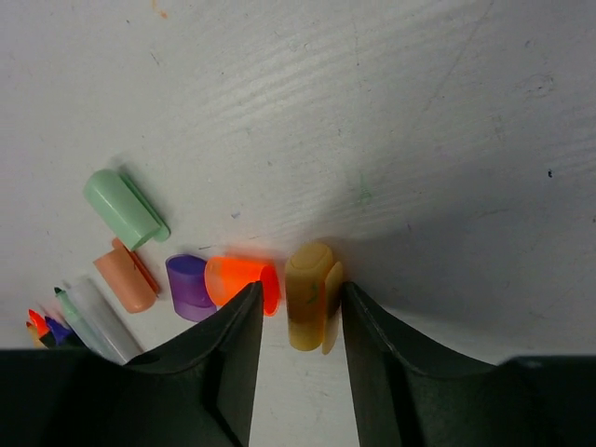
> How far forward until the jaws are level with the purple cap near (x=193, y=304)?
0.9 centimeters
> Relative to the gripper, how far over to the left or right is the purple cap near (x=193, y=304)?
5.6 centimeters left
